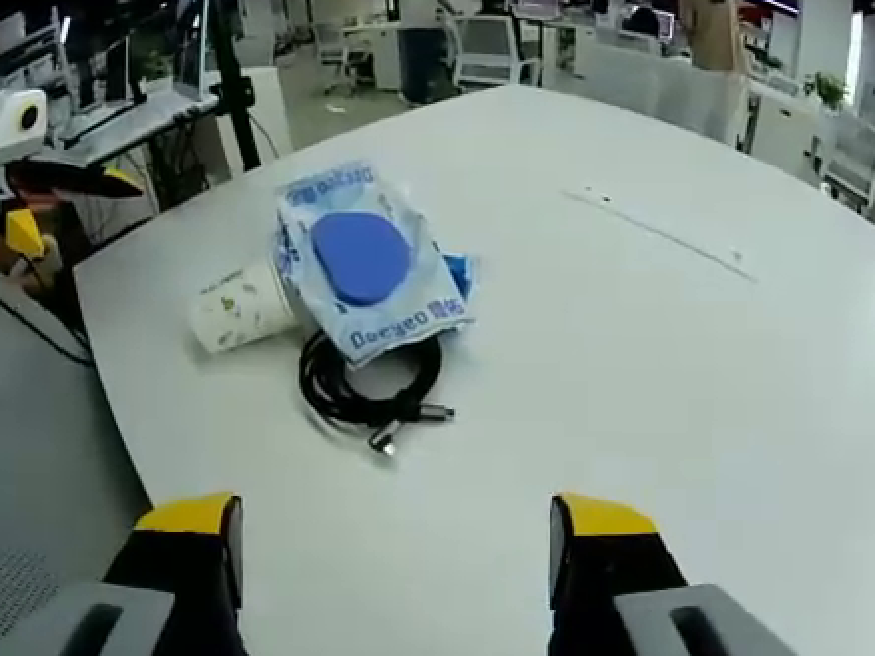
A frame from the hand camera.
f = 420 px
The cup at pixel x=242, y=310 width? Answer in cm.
5.5 centimetres.
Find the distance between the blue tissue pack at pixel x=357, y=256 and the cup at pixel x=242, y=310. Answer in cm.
10.5 centimetres.
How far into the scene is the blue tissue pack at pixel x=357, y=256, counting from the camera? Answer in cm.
35.1 centimetres.
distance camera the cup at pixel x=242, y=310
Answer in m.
0.318 metres.
